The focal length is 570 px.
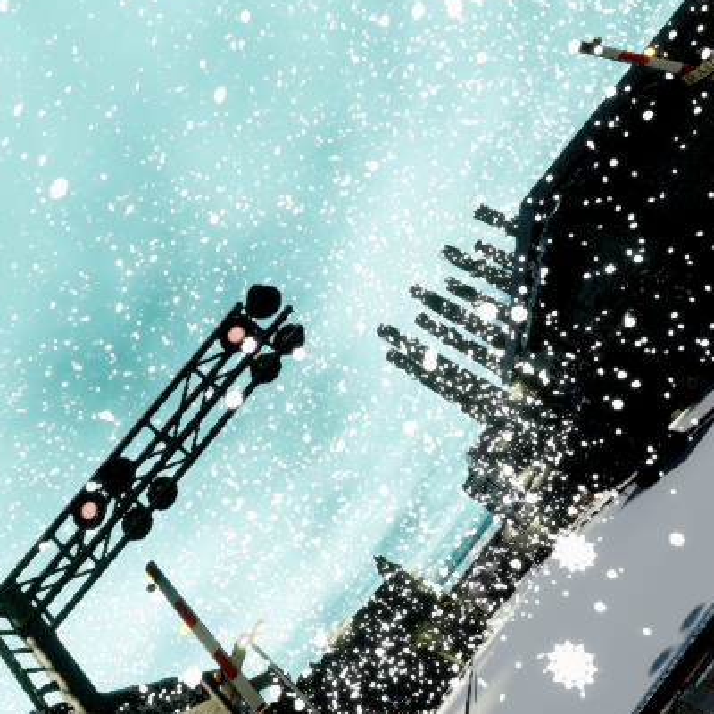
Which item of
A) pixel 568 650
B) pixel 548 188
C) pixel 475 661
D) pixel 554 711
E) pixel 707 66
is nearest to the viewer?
pixel 568 650

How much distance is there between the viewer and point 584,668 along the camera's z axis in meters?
2.24

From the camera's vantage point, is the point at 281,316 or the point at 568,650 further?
the point at 281,316

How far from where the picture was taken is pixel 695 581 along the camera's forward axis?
10.1m

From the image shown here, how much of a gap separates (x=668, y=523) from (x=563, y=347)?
22.6m

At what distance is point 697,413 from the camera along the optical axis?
1071 inches

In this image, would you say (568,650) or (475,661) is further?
(475,661)

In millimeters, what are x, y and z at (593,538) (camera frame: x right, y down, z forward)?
(13081, 10497, 33504)

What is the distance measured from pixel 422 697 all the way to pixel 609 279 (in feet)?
163

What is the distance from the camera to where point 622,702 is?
348 inches

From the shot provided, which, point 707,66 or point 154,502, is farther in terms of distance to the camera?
point 707,66

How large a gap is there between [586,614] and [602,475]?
521 inches

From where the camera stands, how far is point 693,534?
498 inches

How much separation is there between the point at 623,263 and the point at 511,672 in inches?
730

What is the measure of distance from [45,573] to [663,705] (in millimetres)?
9634

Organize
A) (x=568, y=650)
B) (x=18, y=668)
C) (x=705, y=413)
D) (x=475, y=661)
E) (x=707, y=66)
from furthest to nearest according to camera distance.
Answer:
(x=475, y=661) → (x=705, y=413) → (x=707, y=66) → (x=18, y=668) → (x=568, y=650)

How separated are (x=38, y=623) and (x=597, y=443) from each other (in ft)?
77.1

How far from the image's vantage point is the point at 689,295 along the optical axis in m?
27.0

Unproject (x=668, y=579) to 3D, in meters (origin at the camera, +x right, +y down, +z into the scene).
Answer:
(6.03, 4.47, 11.79)

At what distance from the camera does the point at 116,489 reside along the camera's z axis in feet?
31.3

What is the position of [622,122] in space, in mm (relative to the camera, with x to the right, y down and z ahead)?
(10989, -9779, 27193)

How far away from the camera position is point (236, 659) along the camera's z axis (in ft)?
33.3

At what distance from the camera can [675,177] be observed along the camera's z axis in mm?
27373
